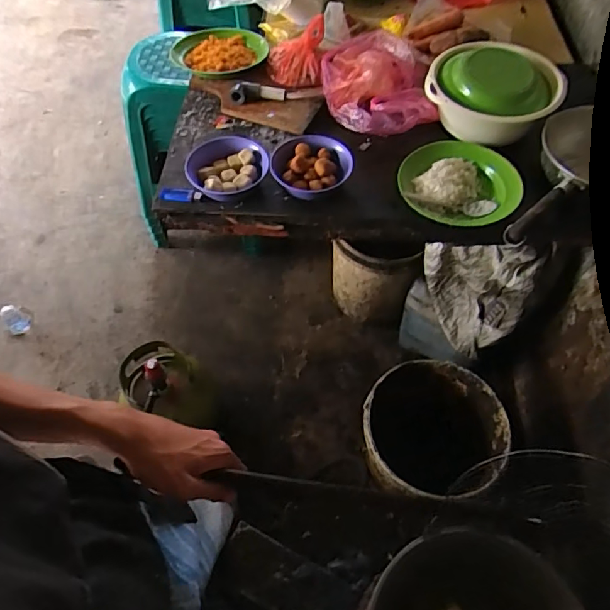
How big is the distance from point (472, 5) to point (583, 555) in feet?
4.473

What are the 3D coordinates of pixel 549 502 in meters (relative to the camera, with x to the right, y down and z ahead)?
(0.530, 0.427, 1.079)

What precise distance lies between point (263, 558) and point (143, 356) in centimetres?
70.2

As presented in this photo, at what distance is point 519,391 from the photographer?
1474 millimetres

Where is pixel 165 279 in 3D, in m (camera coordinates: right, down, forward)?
(-0.497, -0.090, 1.768)

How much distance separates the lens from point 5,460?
299 millimetres

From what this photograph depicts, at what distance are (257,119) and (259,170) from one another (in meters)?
0.178

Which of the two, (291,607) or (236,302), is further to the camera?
(236,302)

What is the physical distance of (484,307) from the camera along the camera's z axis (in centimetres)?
122.0

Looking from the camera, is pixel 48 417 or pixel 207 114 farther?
pixel 207 114

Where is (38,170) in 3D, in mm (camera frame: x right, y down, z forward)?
(-1091, -550, 2040)

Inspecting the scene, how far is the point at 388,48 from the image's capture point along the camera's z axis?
1050 mm

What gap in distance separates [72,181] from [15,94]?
28.58 inches

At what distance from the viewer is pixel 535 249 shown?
3.562 feet

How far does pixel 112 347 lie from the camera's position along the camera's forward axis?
1.607 m

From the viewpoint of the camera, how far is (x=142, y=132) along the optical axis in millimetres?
1379

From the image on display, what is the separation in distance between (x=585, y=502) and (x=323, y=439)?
682 millimetres

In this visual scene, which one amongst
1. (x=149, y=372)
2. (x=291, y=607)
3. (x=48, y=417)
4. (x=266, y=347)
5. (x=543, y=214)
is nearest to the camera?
(x=48, y=417)

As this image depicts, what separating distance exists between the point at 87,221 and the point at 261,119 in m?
1.152

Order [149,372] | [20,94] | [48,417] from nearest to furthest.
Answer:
1. [48,417]
2. [149,372]
3. [20,94]

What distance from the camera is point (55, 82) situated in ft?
7.826

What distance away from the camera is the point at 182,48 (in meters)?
1.149

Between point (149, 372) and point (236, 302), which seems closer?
point (149, 372)
